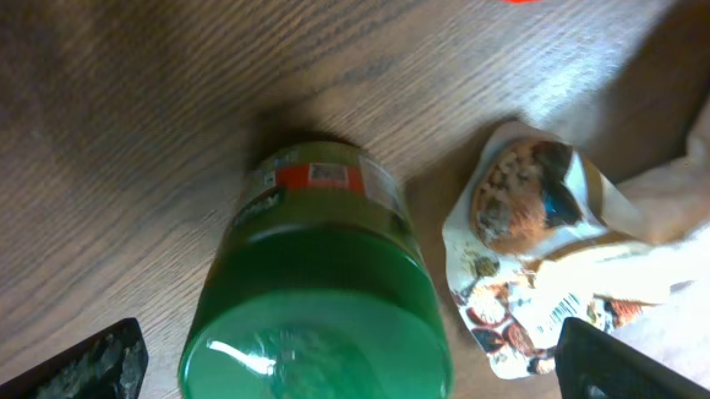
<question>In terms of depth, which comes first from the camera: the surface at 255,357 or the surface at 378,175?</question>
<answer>the surface at 255,357</answer>
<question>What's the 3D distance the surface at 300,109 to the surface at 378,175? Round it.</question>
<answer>4 cm</answer>
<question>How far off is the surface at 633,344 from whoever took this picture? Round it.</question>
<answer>23 cm</answer>
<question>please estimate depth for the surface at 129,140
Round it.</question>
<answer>15 cm</answer>
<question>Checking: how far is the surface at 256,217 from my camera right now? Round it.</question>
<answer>11 cm</answer>
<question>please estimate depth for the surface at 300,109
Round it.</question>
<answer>15 cm</answer>
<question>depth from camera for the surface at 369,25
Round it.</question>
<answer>13 cm</answer>
